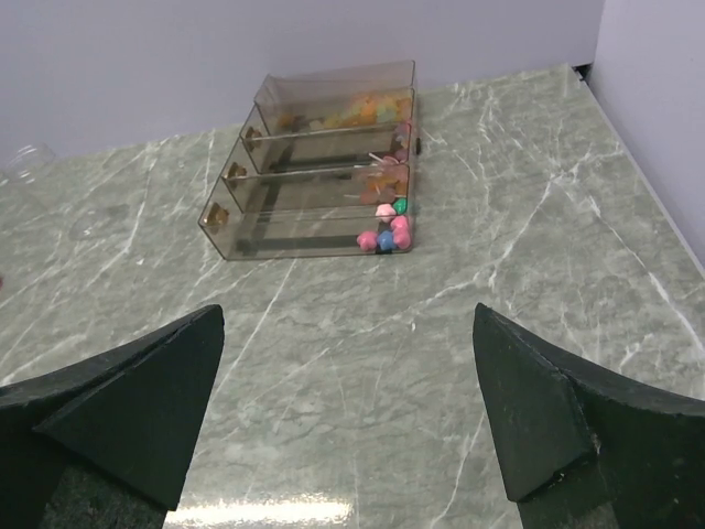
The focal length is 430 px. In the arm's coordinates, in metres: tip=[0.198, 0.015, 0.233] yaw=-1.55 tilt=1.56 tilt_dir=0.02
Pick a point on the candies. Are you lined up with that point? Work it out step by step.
Candies: pixel (386, 239)
Going straight down, the gripper lands at: (425, 478)
Offset right in the picture ~ -0.020 m
Offset up in the picture ~ 0.235 m
Picture right, in the arm's axes = (cos(yaw), sin(yaw)) = (cos(-1.55), sin(-1.55)) = (0.021, -1.000)
Picture up, in the arm's axes = (-sin(yaw), cos(yaw)) = (1.000, 0.021)
Move = offset right * picture right + offset up * picture up = -0.020 * (0.021, -1.000) + 0.235 * (1.000, 0.021) = (0.235, 0.025) m
Goal = tip + move = (0.198, 0.015) + (0.235, 0.025) = (0.433, 0.040) m
Length of the move = sqrt(0.235**2 + 0.025**2) = 0.236 m
Lined up (within 0.02 m)? 0.236 >= 0.02, so no
